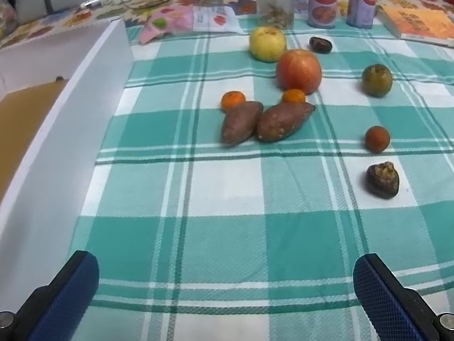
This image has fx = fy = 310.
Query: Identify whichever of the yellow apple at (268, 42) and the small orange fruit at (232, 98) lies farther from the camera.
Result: It's the yellow apple.
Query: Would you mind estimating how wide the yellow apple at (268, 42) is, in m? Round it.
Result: Approximately 0.06 m.
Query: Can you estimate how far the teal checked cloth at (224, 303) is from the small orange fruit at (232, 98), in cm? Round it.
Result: Just about 26 cm.
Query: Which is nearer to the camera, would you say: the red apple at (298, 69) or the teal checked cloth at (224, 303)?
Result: The teal checked cloth is closest.
